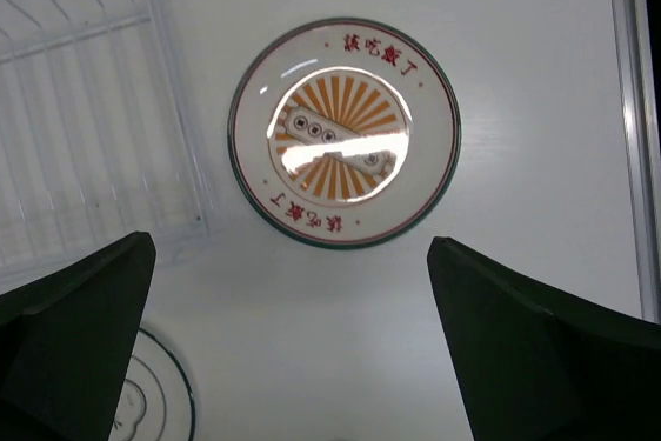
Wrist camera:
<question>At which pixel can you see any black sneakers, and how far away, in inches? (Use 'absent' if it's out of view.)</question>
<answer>absent</answer>
